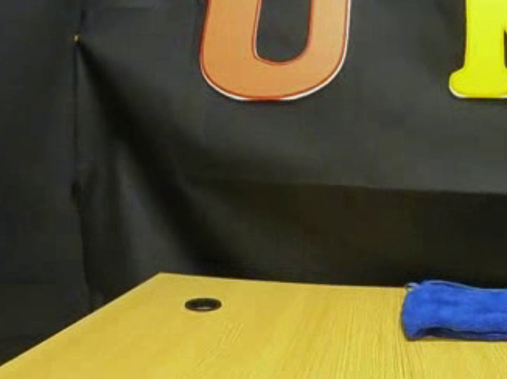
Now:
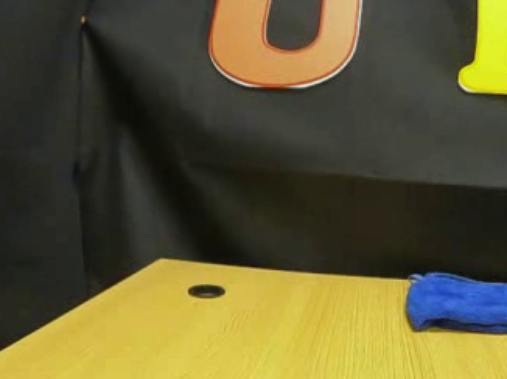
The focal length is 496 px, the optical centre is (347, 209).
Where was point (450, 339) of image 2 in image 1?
[444, 347]
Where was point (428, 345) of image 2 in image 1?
[422, 354]
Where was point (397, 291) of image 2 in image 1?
[393, 300]
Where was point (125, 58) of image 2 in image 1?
[118, 74]
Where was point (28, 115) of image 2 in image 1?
[26, 134]
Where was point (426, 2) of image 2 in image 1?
[415, 7]
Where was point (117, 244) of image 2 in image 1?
[117, 259]
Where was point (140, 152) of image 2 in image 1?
[138, 168]
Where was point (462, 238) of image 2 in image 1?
[459, 244]
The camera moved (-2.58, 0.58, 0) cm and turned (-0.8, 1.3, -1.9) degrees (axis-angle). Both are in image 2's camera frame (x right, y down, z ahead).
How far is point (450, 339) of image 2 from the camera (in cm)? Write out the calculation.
In image 1: (444, 347)
Lens distortion: too large to triangulate
Depth ≈ 54.9 cm
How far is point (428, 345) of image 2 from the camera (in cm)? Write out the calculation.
In image 1: (422, 354)
Lens distortion: too large to triangulate
Depth ≈ 53.1 cm
